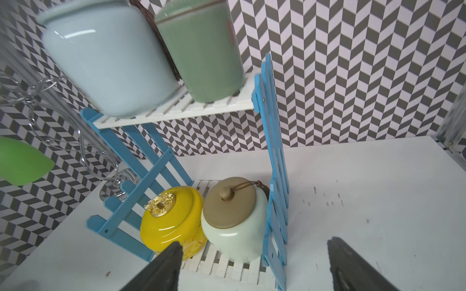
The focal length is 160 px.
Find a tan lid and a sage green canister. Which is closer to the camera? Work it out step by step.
Tan lid: at (227, 209), depth ≈ 26.9 cm
Sage green canister: at (195, 24), depth ≈ 15.3 cm
Comparison: 15.3 < 26.9
Closer to the camera: sage green canister
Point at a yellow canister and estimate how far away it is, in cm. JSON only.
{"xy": [170, 223], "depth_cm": 29.2}
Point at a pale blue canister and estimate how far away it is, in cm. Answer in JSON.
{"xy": [101, 43], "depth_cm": 17.7}
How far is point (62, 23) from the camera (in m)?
0.164
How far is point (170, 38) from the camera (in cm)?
16.6
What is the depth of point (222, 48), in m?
0.173
